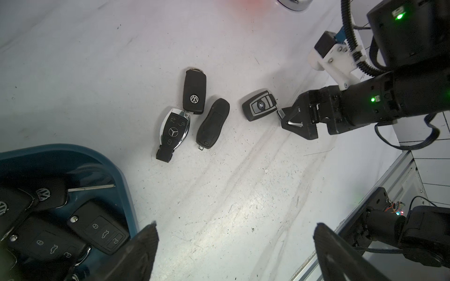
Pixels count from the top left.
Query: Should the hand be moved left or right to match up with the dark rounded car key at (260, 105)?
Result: Right
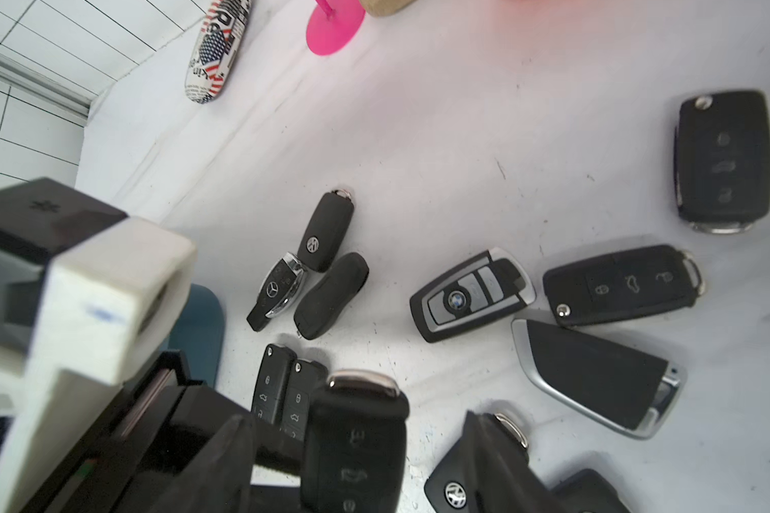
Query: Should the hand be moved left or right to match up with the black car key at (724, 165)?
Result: Right
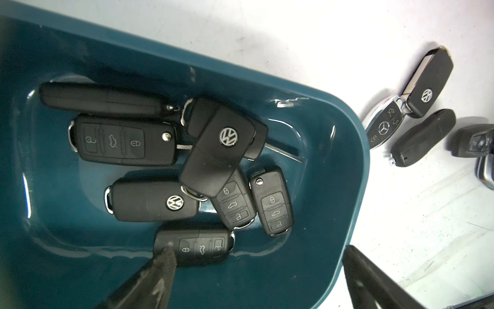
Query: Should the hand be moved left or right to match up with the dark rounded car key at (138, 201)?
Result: Left
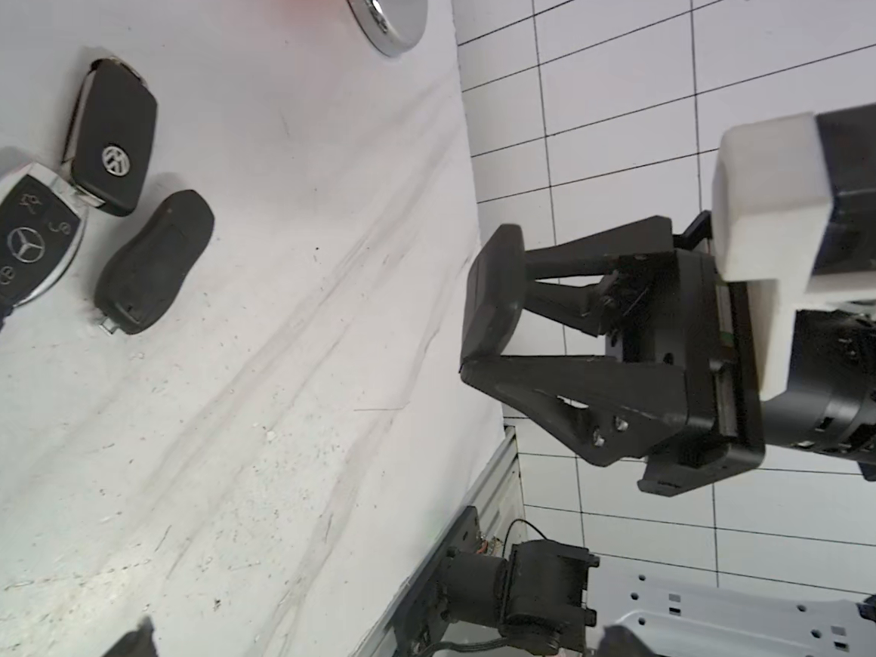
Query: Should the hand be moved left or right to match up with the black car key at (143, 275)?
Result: Left
